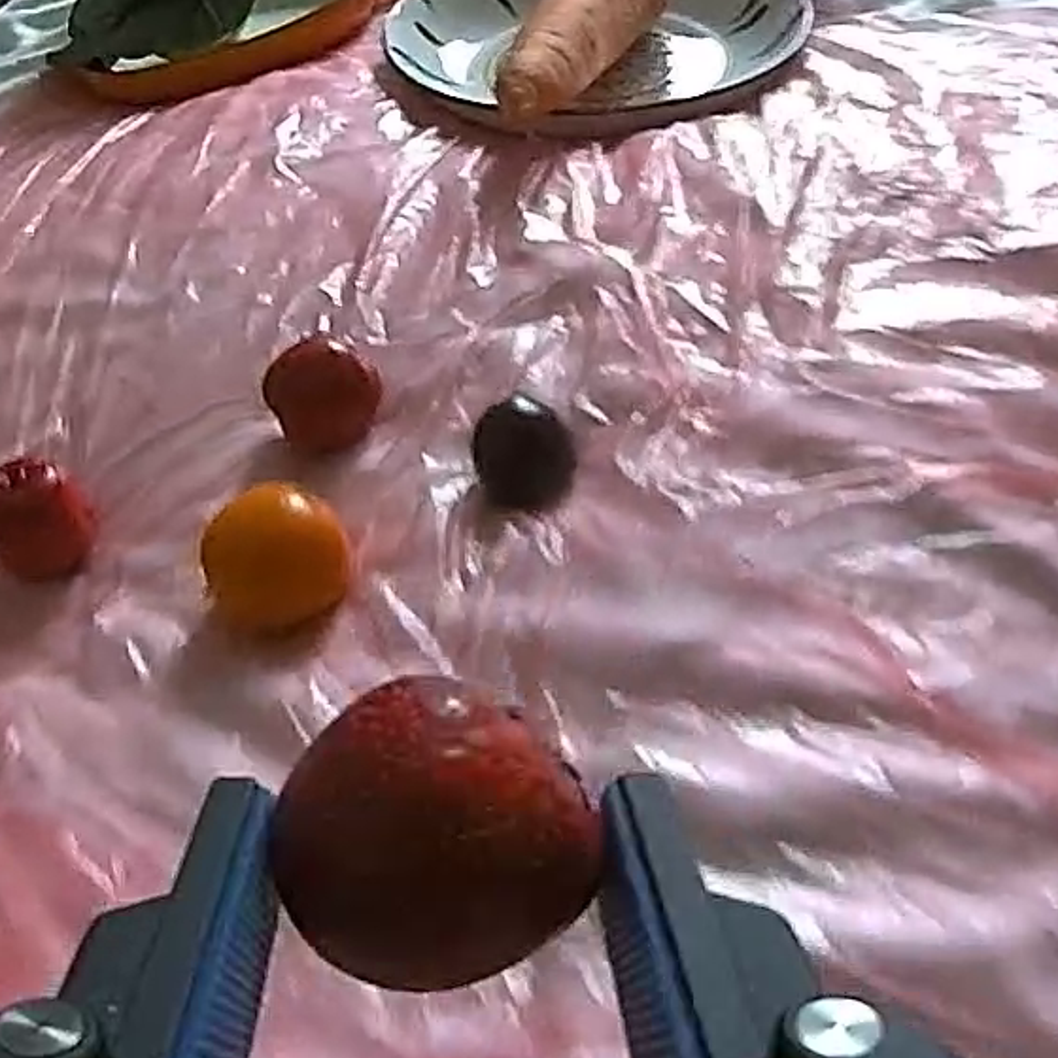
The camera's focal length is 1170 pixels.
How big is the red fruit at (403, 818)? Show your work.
Physical span ≈ 3.0 cm
Endpoints: (324, 731), (527, 953)
Span in pixels = √((527 − 324)² + (953 − 731)²) = 301 px
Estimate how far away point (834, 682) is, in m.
0.247
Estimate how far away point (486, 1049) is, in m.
0.199
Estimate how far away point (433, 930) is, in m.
0.105
